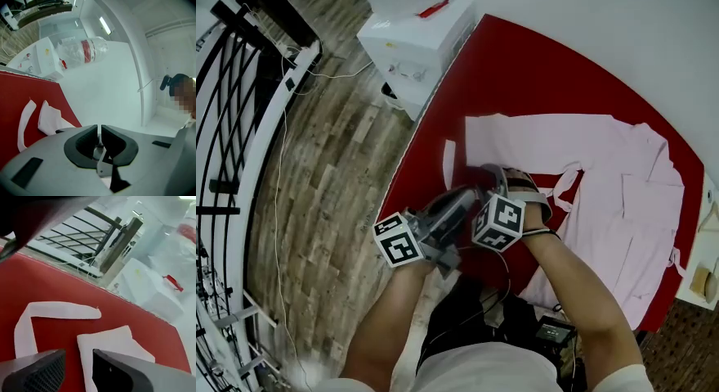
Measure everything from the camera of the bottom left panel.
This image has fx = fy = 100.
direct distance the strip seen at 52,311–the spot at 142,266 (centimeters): 44.9
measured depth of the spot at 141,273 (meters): 0.441
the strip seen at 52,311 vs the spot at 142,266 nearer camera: strip seen at 52,311
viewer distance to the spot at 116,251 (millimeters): 1751
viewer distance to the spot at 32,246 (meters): 1.406
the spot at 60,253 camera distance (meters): 1.638
